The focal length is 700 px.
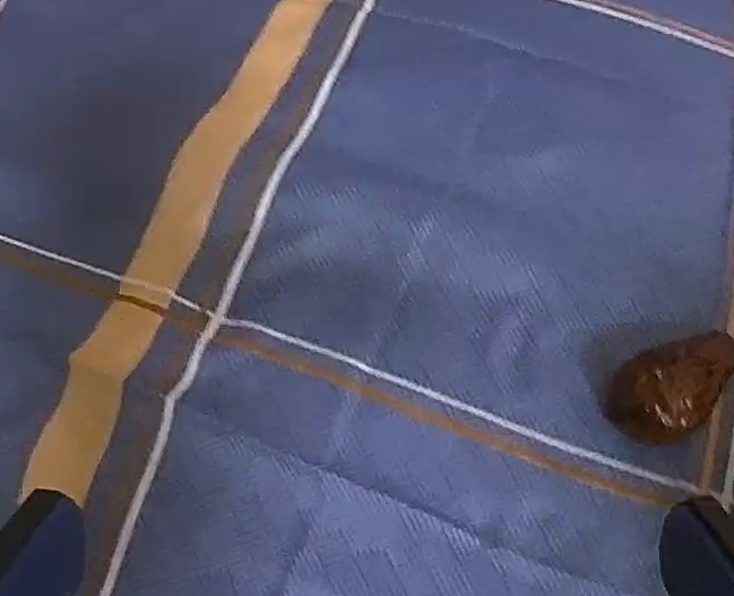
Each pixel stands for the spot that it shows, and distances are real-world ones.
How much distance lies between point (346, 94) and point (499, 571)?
0.210 m

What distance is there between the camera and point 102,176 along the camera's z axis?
0.293 m

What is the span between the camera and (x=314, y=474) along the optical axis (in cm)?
23.0

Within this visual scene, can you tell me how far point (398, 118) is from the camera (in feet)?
0.971

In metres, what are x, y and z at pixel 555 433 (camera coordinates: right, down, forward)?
(0.066, 0.047, 0.232)

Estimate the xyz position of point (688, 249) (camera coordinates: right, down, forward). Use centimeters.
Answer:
(13.0, -1.9, 25.9)

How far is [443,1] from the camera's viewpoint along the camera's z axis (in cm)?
33.1

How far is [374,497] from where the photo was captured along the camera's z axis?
0.226m

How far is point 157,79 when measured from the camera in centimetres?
31.8

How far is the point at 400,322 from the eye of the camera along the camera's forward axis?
0.831ft

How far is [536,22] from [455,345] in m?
0.179

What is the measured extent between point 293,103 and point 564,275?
142 millimetres

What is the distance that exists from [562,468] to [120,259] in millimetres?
190

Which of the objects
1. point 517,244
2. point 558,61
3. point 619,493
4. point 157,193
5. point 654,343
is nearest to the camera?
point 619,493

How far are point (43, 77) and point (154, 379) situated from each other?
0.192 meters

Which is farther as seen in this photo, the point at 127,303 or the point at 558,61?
the point at 558,61

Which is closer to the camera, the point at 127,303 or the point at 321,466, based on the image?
the point at 321,466

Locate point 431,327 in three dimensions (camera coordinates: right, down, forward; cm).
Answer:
(2.4, 1.1, 25.2)

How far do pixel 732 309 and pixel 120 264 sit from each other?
0.811ft

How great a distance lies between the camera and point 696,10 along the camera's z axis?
1.063 ft

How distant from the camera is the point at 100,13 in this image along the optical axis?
1.147ft

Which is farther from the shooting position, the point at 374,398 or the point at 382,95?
the point at 382,95

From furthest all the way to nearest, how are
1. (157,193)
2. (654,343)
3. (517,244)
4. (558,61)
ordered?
1. (558,61)
2. (157,193)
3. (517,244)
4. (654,343)
